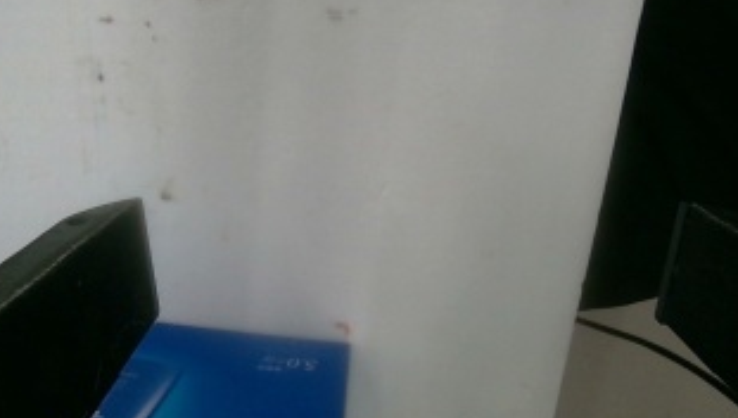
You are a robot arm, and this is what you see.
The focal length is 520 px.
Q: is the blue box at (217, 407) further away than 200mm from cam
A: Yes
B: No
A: A: Yes
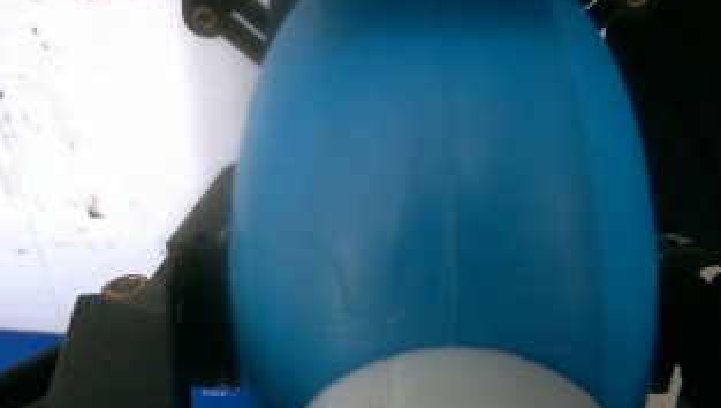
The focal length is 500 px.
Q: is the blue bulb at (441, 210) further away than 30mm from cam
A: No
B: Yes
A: B: Yes
